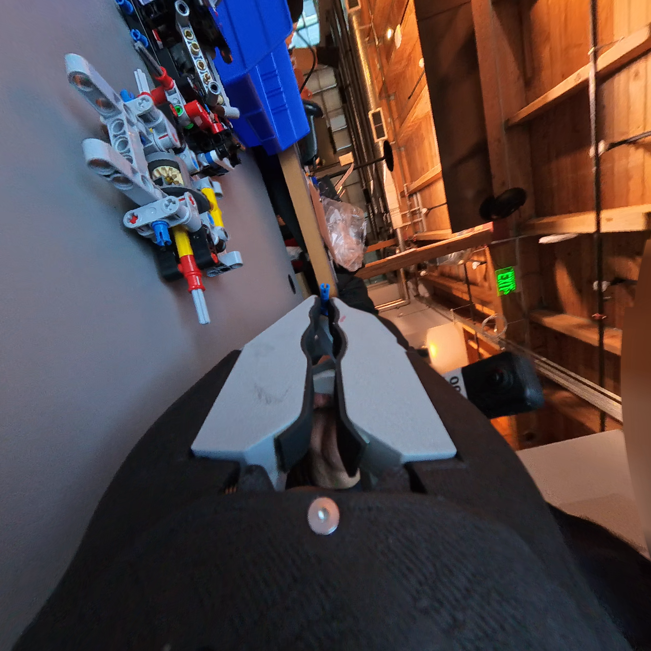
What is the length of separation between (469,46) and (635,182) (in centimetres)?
253.0

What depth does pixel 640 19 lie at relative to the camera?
2.02m

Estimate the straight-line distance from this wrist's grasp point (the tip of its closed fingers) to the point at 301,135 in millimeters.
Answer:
412

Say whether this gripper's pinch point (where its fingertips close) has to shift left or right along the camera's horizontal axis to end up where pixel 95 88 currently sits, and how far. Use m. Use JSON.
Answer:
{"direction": "left", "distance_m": 0.080}

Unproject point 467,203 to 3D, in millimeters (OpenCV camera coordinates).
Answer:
(1980, -1701, 3802)

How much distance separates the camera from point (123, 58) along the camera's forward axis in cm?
14.8

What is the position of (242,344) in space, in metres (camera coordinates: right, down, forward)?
(-0.059, 0.014, 0.193)

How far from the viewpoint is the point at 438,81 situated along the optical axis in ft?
11.43

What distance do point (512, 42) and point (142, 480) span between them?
192.73 inches

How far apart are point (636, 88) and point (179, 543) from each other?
3.78 meters

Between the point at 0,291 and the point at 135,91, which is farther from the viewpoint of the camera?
the point at 135,91

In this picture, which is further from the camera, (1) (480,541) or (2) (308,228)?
(2) (308,228)

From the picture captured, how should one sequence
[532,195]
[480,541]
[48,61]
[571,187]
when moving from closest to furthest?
[480,541], [48,61], [571,187], [532,195]

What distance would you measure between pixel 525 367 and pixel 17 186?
271 mm

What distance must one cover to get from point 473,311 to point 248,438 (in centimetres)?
564.1

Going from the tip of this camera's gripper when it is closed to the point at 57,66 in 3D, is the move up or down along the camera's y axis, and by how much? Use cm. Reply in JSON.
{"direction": "up", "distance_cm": 8.1}

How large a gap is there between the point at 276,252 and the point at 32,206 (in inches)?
13.43

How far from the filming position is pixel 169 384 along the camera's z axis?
4.39 inches

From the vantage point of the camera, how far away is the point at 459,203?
3839 millimetres

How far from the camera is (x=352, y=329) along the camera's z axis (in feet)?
0.35

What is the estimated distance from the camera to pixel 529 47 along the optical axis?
2973 mm

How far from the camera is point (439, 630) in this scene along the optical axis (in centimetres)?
3.8

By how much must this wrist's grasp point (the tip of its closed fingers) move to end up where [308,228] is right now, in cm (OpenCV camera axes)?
(-3.3, -16.7, 36.0)

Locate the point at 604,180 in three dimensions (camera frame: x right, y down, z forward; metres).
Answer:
(2.631, -1.367, 2.576)

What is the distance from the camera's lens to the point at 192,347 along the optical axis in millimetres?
134

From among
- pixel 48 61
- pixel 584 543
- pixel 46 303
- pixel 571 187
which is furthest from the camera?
pixel 571 187

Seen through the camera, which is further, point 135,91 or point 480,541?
point 135,91
